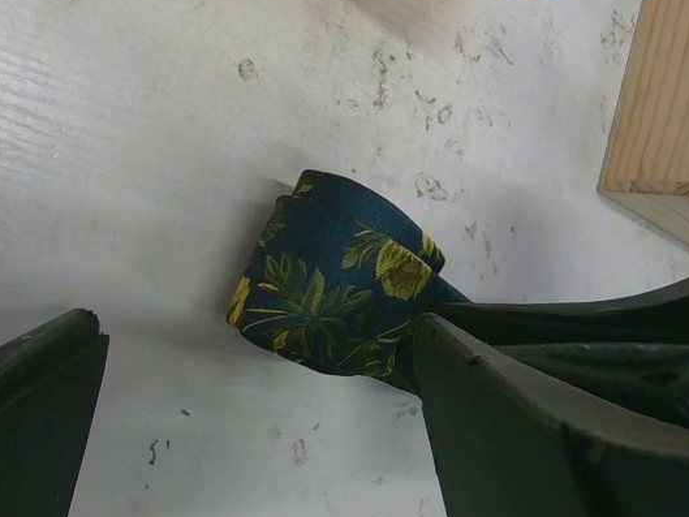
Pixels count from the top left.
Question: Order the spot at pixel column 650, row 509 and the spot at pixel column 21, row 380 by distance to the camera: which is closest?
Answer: Going with the spot at pixel column 650, row 509.

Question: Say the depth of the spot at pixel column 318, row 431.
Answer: I'd estimate 22.8 cm.

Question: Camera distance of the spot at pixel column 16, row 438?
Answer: It's about 9.4 cm away.

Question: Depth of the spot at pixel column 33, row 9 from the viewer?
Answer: Around 14.0 cm.

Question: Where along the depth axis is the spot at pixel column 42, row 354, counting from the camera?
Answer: Roughly 10.4 cm from the viewpoint.

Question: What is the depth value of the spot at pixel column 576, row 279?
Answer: I'd estimate 34.3 cm.

